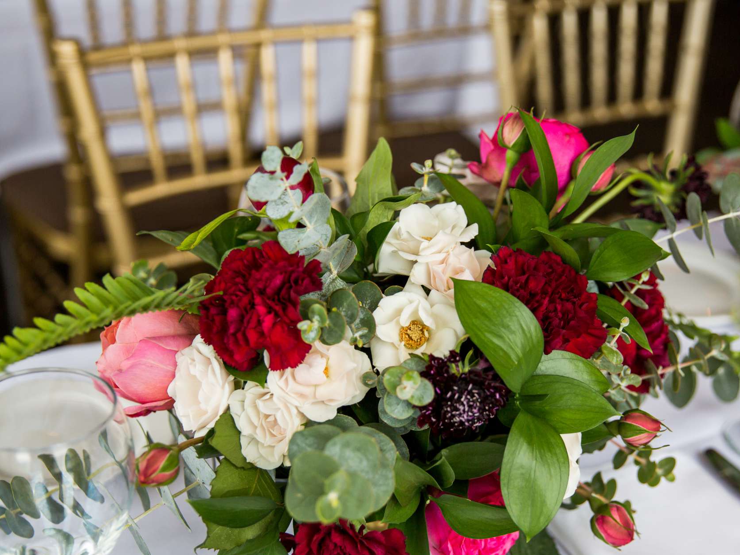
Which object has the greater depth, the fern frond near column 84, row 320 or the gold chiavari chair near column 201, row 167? The gold chiavari chair.
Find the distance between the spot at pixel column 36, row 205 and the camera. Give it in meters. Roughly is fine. 1.78 meters.
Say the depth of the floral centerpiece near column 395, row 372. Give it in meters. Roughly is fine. 0.76 meters.
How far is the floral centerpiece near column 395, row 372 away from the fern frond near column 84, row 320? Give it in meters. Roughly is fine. 0.18 meters.
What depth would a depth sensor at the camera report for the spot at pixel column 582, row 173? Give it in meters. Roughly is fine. 0.86 meters.
